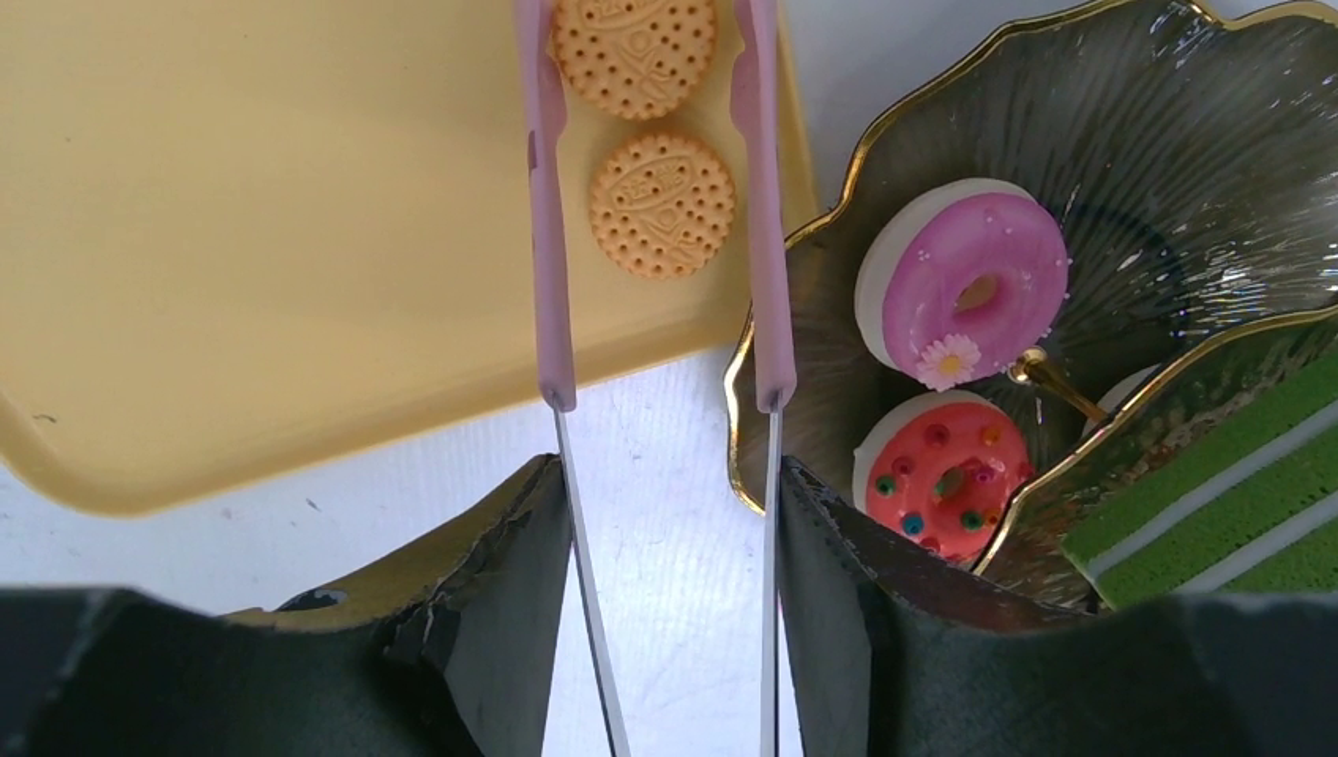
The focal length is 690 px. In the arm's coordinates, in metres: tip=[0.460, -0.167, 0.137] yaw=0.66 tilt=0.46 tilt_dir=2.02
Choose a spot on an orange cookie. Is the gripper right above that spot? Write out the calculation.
Orange cookie: at (661, 190)
Spot straight below the gripper: (643, 308)
Offset right in the image ≈ 0.007 m
Offset up in the image ≈ 0.044 m
Image right, in the arm's axes = (cos(yaw), sin(yaw)) = (cos(0.66), sin(0.66)) = (0.790, 0.613)
Image up, in the arm's axes = (-sin(yaw), cos(yaw)) = (-0.613, 0.790)
Move = offset right × image right + offset up × image up = 0.007 × (0.790, 0.613) + 0.044 × (-0.613, 0.790) = (-0.021, 0.039) m
New position = tip + move = (0.460, -0.167) + (-0.021, 0.039) = (0.439, -0.128) m
Distance to move = √((-0.021)² + 0.039²) = 0.044 m
Lined up (within 0.02 m)? 0.044 ≥ 0.02, so no
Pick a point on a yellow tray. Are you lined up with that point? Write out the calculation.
Yellow tray: at (267, 311)
Spot straight below the gripper: (643, 308)
Offset right in the image ≈ -0.134 m
Offset up in the image ≈ 0.003 m
Image right, in the arm's axes = (cos(yaw), sin(yaw)) = (cos(0.66), sin(0.66)) = (0.790, 0.613)
Image up, in the arm's axes = (-sin(yaw), cos(yaw)) = (-0.613, 0.790)
Move = offset right × image right + offset up × image up = -0.134 × (0.790, 0.613) + 0.003 × (-0.613, 0.790) = (-0.108, -0.080) m
New position = tip + move = (0.460, -0.167) + (-0.108, -0.080) = (0.352, -0.247) m
Distance to move = √((-0.108)² + (-0.080)²) = 0.134 m
Lined up (within 0.02 m)? 0.134 ≥ 0.02, so no
